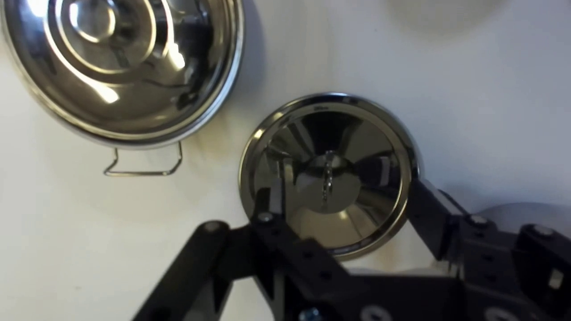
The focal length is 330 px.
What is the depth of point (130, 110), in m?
0.139
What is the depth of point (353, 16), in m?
0.158
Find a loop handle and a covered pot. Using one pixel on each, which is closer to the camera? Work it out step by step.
Loop handle: pixel (328, 178), depth ≈ 17.8 cm
Covered pot: pixel (125, 67), depth ≈ 13.0 cm
Comparison: 13.0 < 17.8
Answer: covered pot
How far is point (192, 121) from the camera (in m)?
0.139
